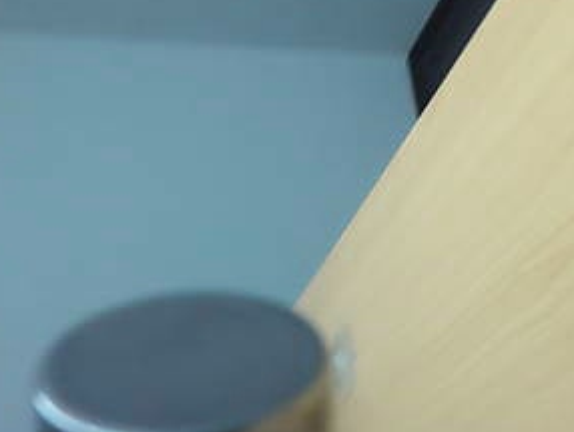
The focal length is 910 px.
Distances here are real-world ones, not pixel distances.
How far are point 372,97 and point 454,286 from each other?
166.2 centimetres

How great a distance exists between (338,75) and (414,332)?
159.5cm

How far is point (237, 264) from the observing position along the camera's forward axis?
1943mm

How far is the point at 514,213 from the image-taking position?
58.5 cm

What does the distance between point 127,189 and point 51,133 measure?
198mm

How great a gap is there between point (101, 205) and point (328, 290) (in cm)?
96.4

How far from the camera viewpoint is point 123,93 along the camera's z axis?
2.036 metres

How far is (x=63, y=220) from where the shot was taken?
1.853m

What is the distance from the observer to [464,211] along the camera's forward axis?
661 mm

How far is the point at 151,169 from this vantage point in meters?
1.972

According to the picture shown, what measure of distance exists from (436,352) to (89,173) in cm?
132.3

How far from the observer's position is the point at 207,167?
2.024m

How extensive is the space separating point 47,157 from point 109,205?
0.531 feet

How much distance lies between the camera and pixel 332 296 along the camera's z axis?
1.016 metres

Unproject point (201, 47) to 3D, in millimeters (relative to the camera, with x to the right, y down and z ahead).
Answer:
(-204, -403, 2168)

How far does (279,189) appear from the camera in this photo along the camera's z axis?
2.070 metres

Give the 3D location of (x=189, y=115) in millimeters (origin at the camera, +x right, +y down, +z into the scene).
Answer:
(-221, -228, 2072)

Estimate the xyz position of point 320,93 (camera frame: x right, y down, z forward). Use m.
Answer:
(0.082, -0.303, 2.243)
